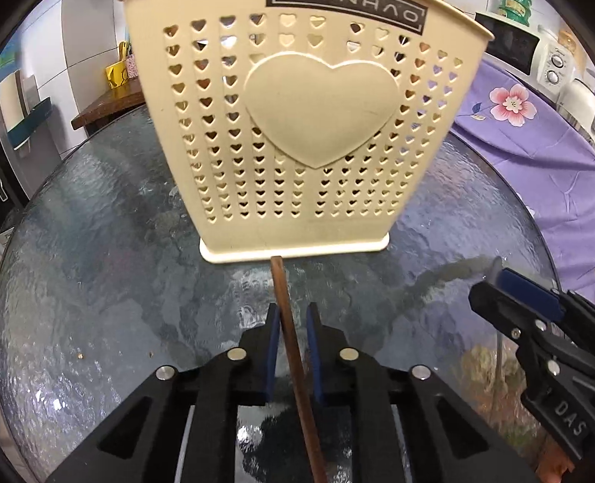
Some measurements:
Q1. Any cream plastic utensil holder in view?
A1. yes

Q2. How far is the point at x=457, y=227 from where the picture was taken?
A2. 7.7 inches

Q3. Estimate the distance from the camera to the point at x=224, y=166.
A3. 3.7 inches

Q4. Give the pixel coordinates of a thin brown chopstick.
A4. x=285, y=309

